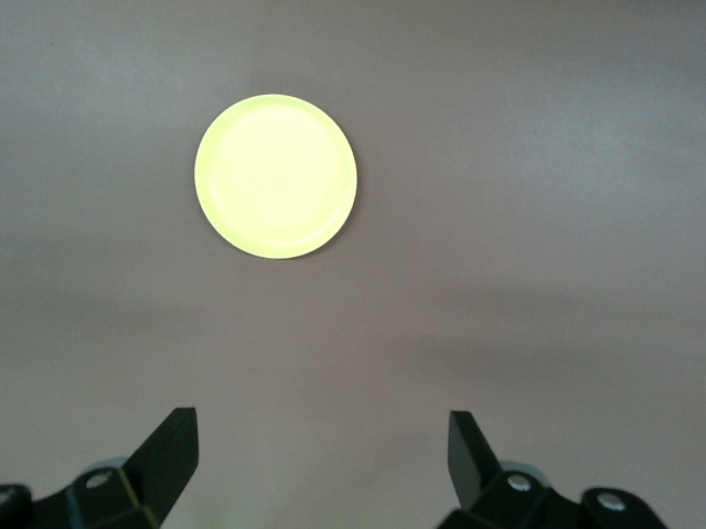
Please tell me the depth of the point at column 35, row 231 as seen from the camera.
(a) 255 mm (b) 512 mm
b
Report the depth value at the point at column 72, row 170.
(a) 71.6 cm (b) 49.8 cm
b
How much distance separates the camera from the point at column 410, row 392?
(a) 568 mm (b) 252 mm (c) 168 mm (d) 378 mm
a
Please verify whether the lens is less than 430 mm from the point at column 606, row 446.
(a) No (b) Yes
a
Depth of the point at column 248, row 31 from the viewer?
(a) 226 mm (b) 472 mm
b
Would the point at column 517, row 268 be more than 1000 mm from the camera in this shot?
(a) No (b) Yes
a
